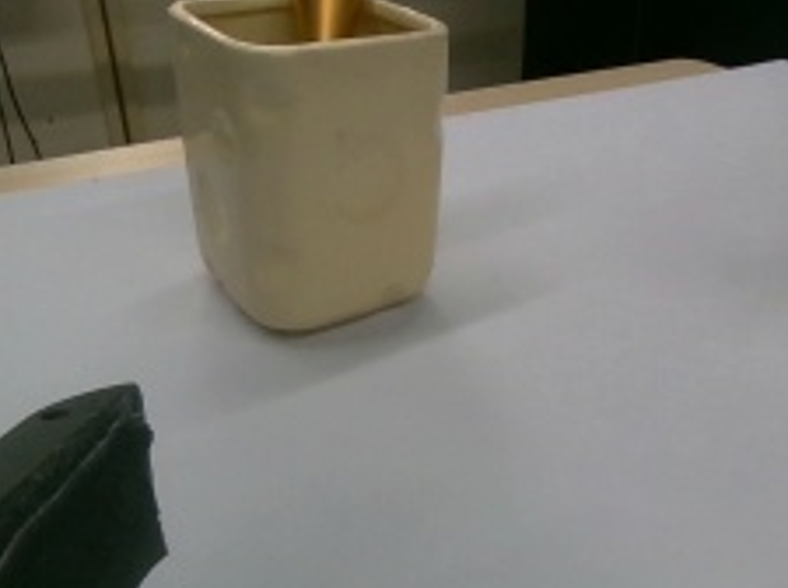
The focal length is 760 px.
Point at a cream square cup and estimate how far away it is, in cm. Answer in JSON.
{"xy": [313, 127], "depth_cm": 24.5}
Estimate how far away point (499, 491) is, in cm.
23.5
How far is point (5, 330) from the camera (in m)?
0.291
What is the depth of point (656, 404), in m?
0.274
